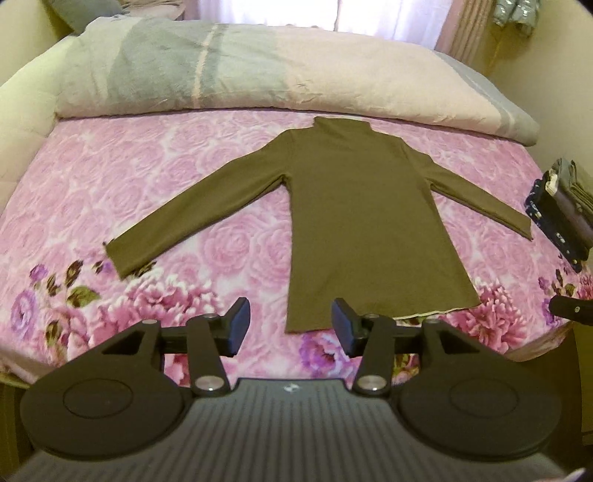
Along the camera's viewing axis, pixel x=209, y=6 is 114.5 cm out.
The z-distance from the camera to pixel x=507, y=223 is 59.3 cm.
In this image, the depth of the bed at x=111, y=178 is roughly 55.9 cm.
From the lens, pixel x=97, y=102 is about 63.0 cm away.
